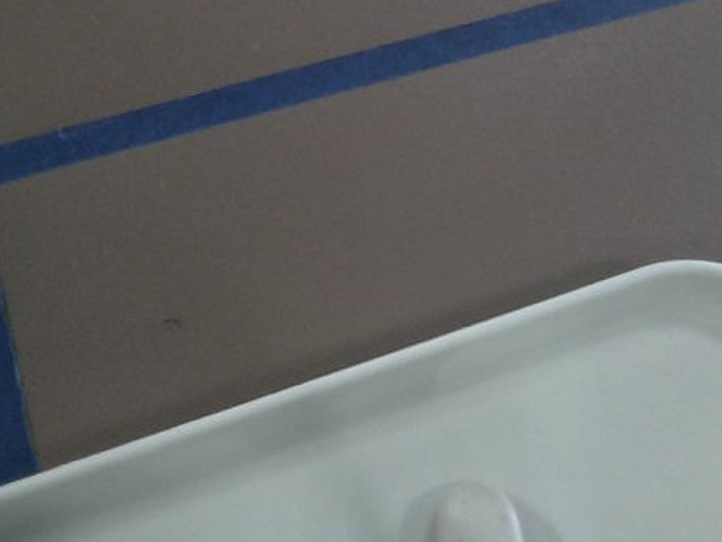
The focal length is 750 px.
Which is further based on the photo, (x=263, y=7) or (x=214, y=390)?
(x=263, y=7)

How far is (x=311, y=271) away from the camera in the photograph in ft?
0.600

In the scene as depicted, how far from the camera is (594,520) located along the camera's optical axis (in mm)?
165

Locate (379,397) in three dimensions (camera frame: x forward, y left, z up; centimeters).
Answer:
(17.2, -0.4, -2.9)

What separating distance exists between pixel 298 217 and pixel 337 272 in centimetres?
1.7

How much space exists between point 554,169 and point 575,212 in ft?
0.041

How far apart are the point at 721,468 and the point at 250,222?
4.93 inches

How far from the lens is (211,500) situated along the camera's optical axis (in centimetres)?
16.6

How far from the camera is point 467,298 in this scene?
0.594ft

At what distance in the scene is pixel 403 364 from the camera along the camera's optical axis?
174 millimetres

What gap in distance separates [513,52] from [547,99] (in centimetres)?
1.6

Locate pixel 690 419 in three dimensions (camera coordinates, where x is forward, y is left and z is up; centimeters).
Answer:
(17.1, -7.7, -3.5)

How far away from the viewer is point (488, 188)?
18.9 centimetres

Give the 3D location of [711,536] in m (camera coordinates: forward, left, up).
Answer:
(0.164, -0.079, -0.060)

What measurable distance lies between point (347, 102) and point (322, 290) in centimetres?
5.0

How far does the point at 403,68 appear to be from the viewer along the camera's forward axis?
19.8cm

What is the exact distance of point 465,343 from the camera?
17.6cm

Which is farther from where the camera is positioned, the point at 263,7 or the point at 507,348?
the point at 263,7

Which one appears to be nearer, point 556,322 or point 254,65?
point 556,322

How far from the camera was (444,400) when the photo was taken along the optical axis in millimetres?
172
